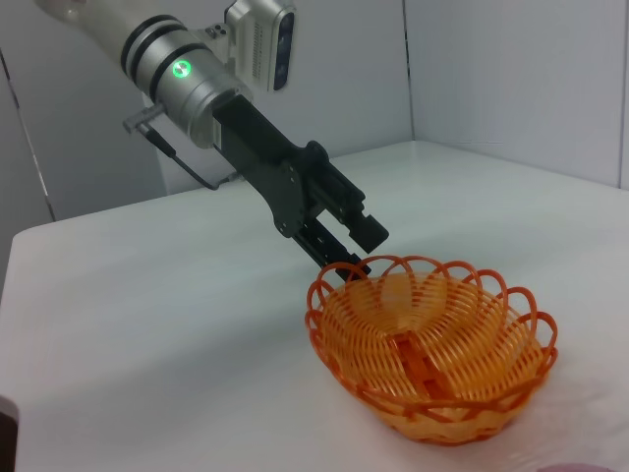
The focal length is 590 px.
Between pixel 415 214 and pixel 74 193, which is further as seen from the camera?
pixel 74 193

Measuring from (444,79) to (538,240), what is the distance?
391 mm

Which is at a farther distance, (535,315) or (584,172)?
(584,172)

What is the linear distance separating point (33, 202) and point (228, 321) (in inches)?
27.33

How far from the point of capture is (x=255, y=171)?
39.1 centimetres

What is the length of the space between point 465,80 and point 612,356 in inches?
20.76

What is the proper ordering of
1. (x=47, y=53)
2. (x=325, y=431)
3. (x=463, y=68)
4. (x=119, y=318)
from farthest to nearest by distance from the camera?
(x=47, y=53) → (x=463, y=68) → (x=119, y=318) → (x=325, y=431)

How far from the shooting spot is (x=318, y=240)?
0.42 metres

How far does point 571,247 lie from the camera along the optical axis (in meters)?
0.49

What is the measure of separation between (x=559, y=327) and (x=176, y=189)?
0.61 m

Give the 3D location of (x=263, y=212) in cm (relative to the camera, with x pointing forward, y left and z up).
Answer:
(70.5, 6.7, 2.9)

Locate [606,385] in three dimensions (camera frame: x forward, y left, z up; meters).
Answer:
(0.324, -0.154, -0.080)

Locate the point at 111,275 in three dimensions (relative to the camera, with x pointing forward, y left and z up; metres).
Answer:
(0.581, 0.203, -0.037)

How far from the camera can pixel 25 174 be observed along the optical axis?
3.229ft

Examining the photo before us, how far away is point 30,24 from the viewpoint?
906 mm

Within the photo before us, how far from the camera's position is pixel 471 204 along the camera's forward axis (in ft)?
2.07

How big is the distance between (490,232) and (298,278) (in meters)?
0.18

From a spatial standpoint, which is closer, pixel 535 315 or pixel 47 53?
pixel 535 315

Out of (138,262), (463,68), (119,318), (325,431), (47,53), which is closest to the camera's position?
(325,431)

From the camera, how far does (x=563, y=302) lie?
41.4 cm

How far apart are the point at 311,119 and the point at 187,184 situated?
8.11 inches

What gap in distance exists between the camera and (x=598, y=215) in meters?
0.55

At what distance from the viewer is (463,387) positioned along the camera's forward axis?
32.6cm
